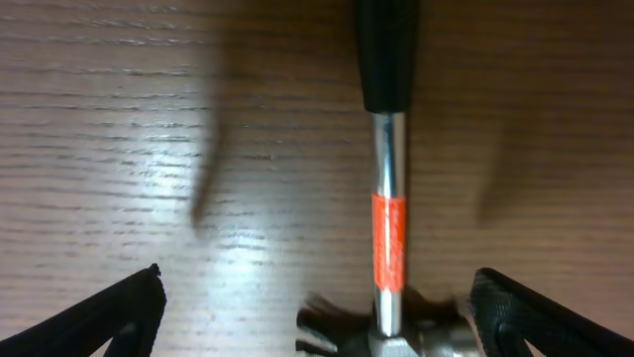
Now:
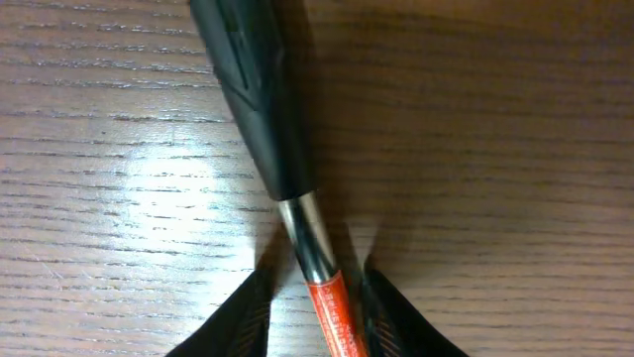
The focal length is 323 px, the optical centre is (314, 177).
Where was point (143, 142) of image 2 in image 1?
[155, 95]
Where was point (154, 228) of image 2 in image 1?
[166, 175]
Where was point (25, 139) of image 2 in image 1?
[49, 94]
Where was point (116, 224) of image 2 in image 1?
[132, 172]
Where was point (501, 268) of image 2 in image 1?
[471, 207]
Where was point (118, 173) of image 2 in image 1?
[133, 124]
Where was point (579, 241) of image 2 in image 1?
[536, 182]
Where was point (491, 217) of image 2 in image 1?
[462, 161]
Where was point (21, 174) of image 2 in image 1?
[45, 126]
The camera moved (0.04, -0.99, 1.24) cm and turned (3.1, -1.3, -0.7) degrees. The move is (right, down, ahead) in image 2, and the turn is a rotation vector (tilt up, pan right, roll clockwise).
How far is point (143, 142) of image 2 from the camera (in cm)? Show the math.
In image 1: (155, 95)
Lens distortion: small
With the camera's turn undone = (155, 95) rotated by (-3.1, 1.3, 0.7) degrees = (167, 112)
Disparity in y = 112 - 142 = -30 px
Pixels from centre = 112 - 177 = -65 px
Depth = (focal length * move down - pixels from centre * move ahead) / disparity = (323 * (-0.99) - (-65) * 1.24) / (-30) = (-319.77 - (-80.6)) / (-30) = -239.17 / (-30) = 8.0 cm
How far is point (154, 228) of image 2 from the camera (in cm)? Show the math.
In image 1: (166, 175)
Lens distortion: small
With the camera's turn undone = (166, 175) rotated by (-3.1, 1.3, 0.7) degrees = (175, 191)
Disparity in y = 191 - 228 = -37 px
Pixels from centre = 191 - 177 = 14 px
Depth = (focal length * move down - pixels from centre * move ahead) / disparity = (323 * (-0.99) - 14 * 1.24) / (-37) = (-319.77 - 17.36) / (-37) = -337.13 / (-37) = 9.1 cm
